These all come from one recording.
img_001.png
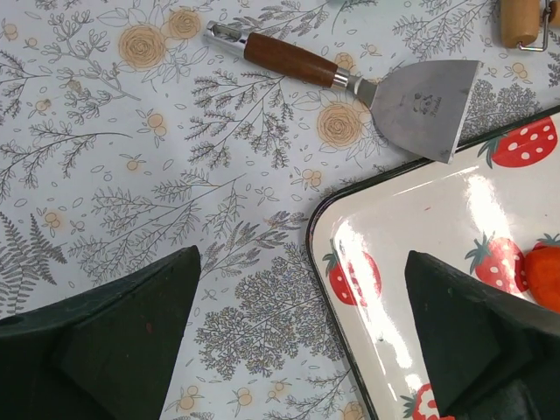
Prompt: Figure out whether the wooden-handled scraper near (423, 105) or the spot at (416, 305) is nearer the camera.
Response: The spot at (416, 305)

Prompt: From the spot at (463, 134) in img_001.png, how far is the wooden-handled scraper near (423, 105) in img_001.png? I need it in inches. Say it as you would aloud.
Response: Two inches

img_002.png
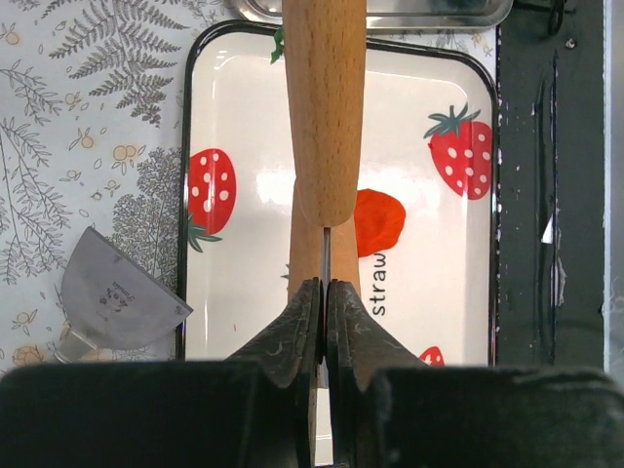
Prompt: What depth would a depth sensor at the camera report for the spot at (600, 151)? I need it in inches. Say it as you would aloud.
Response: Sixteen inches

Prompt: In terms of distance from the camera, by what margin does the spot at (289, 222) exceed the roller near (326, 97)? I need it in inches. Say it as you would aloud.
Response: Nine inches

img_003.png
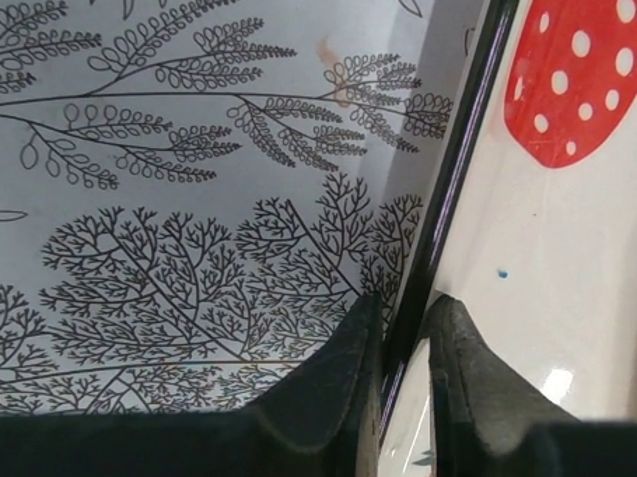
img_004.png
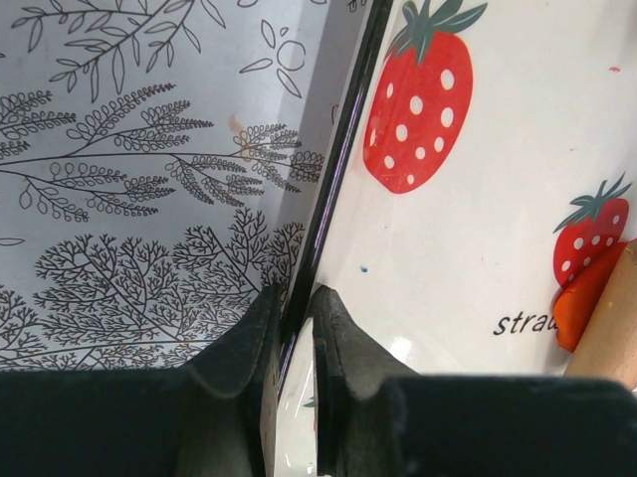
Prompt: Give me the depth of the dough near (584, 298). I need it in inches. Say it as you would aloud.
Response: Nine inches

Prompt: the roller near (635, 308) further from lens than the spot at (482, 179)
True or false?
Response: True

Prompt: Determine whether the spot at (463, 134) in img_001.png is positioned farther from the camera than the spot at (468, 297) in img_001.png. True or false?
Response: True

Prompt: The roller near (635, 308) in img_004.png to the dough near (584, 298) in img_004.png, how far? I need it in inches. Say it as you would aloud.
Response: One inch

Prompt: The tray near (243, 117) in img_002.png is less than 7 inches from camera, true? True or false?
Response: False

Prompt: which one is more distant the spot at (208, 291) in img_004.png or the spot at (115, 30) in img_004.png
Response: The spot at (208, 291) in img_004.png

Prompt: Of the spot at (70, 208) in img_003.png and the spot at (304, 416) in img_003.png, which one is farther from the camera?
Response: The spot at (70, 208) in img_003.png

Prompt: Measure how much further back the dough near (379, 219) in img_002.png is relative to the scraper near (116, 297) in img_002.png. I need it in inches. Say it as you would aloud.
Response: Two inches

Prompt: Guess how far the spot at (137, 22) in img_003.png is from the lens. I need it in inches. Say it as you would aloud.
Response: Four inches

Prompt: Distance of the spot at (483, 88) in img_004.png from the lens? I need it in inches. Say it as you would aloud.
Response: Six inches

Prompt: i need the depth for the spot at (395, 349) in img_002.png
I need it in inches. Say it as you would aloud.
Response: Three inches

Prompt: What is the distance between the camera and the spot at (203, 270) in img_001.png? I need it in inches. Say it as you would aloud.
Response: Thirteen inches

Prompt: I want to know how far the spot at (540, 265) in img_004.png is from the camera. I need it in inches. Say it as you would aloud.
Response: Eight inches

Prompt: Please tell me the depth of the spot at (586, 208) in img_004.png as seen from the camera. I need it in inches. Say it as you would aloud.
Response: Eight inches

